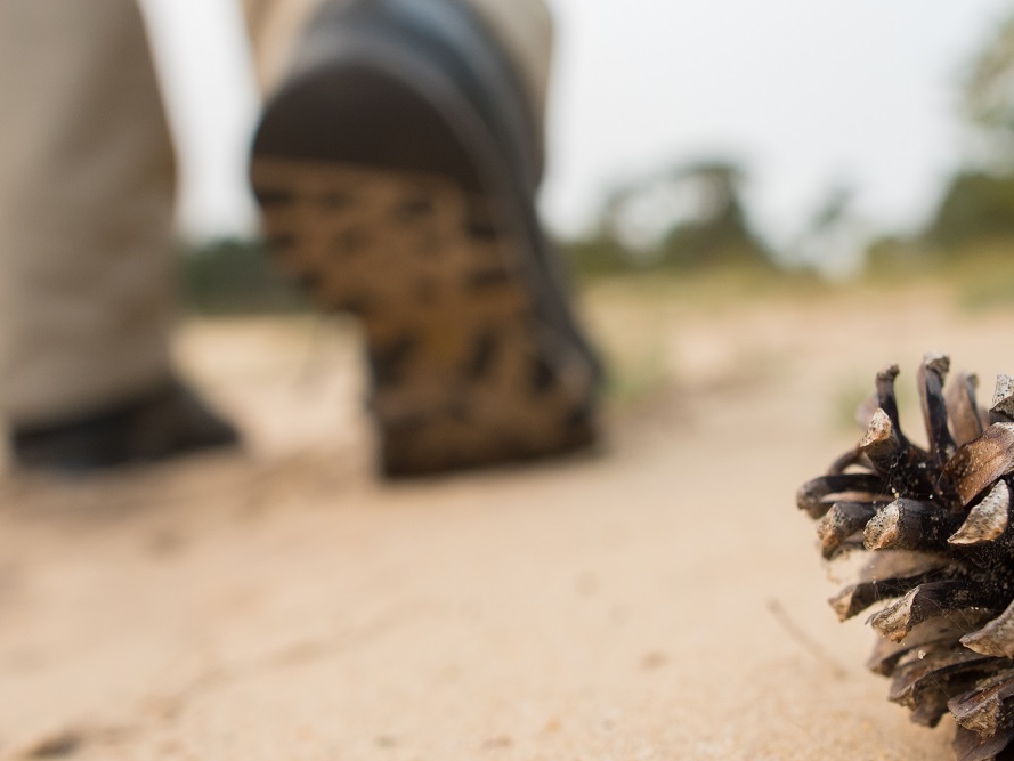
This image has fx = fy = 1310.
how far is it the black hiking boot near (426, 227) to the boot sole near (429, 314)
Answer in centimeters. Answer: 4.2 cm
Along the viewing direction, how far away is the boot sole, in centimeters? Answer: 53.2 cm
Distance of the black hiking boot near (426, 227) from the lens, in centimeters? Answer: 50.4 cm
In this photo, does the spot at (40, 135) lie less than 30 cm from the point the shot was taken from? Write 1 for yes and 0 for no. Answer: 0
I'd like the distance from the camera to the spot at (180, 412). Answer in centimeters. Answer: 69.0 cm
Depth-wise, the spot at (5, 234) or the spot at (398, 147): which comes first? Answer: the spot at (398, 147)
